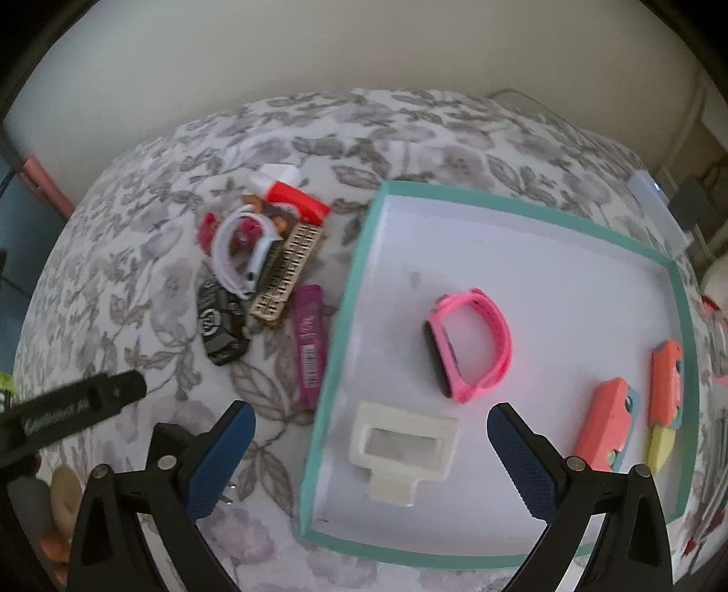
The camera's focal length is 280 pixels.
What distance is the teal-rimmed tray seen at <339, 328> from the camera at (inches)?
Answer: 5.9 in.
Which is closer to where the photo was taken from, pixel <517, 145> or pixel <471, 348>?
Answer: Pixel <471, 348>.
How far does the teal-rimmed tray seen at <339, 328> sit from the pink wristband seen at <469, 346> (inches)?
Answer: 3.1 in.
Depth to the pink wristband seen at <469, 346>, please. Report lengths in inches.
Answer: 6.5 in.
